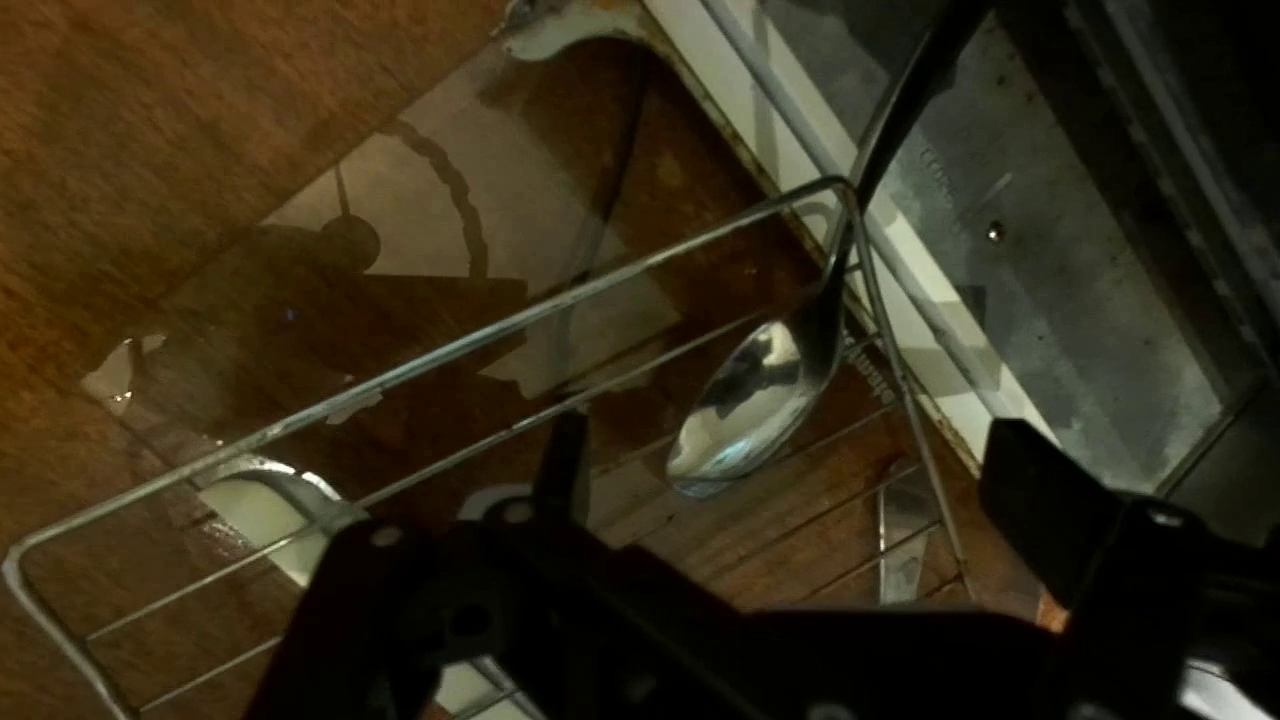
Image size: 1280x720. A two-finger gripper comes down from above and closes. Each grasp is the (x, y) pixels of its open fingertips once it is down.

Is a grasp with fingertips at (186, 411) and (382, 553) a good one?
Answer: Yes

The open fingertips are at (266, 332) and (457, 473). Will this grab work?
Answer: No

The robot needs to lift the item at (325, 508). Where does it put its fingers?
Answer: [[228, 550], [346, 422]]

